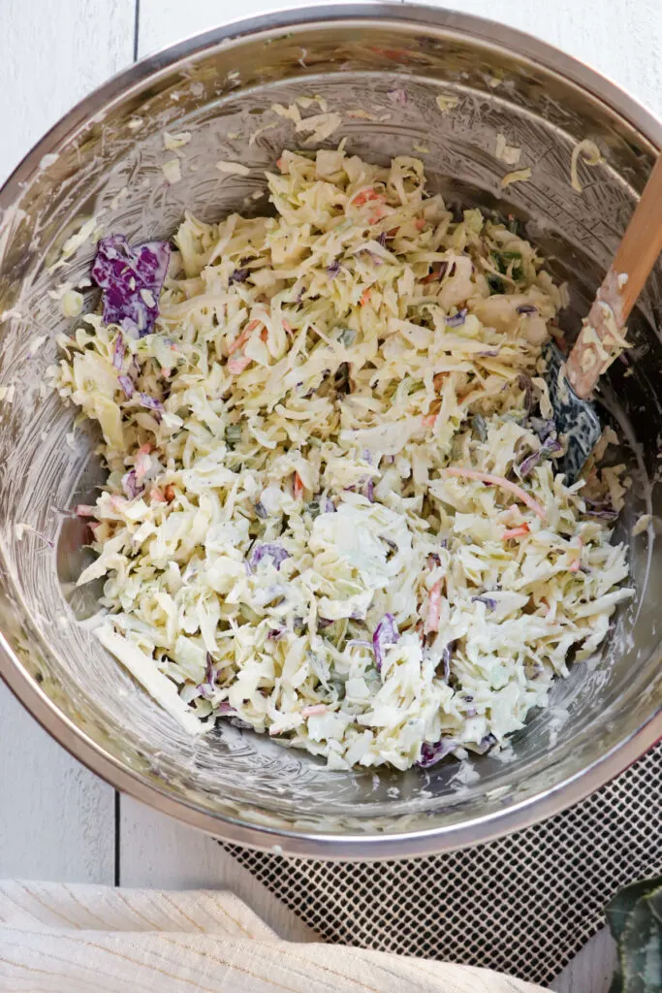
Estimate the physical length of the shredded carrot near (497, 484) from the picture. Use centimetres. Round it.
4 centimeters
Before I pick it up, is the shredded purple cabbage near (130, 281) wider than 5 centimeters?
No
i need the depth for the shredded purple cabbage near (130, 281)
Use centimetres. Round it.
50 centimeters
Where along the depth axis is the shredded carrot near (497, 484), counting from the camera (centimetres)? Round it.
50 centimeters
